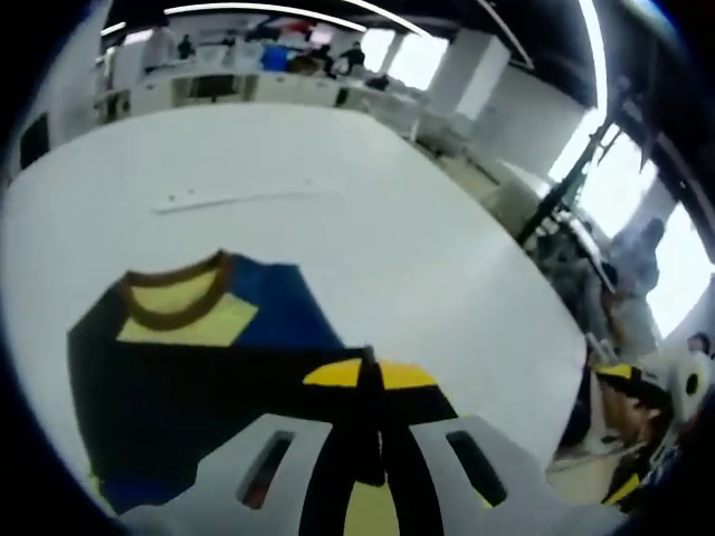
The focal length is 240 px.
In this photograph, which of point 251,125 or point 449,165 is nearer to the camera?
point 251,125

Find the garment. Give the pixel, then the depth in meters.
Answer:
(190,369), 0.143 meters

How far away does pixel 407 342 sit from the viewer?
0.818 feet

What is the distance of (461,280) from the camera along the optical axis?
354 millimetres

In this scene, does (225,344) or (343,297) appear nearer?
(225,344)

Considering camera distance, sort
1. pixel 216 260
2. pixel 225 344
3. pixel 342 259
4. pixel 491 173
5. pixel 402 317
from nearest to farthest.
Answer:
pixel 225 344, pixel 216 260, pixel 402 317, pixel 342 259, pixel 491 173

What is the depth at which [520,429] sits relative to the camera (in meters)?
0.202

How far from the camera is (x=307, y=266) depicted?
27.2 cm

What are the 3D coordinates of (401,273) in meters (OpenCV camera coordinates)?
(0.046, 0.015, 0.319)

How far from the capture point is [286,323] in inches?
8.28

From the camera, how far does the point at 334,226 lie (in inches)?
13.22

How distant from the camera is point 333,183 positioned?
1.352ft

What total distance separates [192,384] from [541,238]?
8.371 ft

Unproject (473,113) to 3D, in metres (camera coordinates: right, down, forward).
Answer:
(1.910, -2.681, 3.374)

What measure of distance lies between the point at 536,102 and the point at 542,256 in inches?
140.67

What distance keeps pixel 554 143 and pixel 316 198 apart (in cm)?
474.2

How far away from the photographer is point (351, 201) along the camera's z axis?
1.284ft

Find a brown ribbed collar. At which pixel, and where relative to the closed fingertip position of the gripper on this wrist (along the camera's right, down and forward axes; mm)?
[173, 296], offset (-189, -16, 51)

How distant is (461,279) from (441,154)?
3.113m
